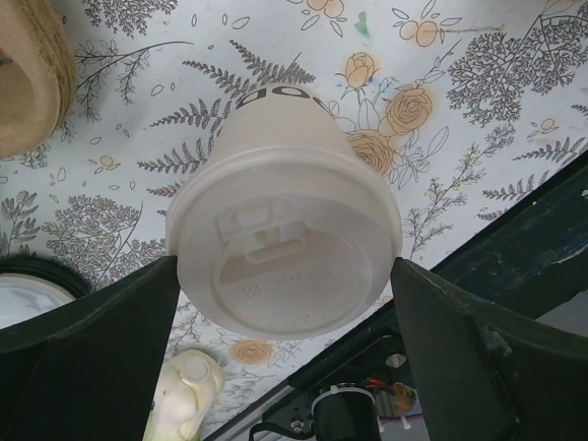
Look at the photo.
<question>Range to the brown pulp cup carrier?</question>
<answer>0.149 m.</answer>
<question>Is the gripper currently to the right of the brown pulp cup carrier, so that it must move left? Return a boolean.</question>
<answer>True</answer>
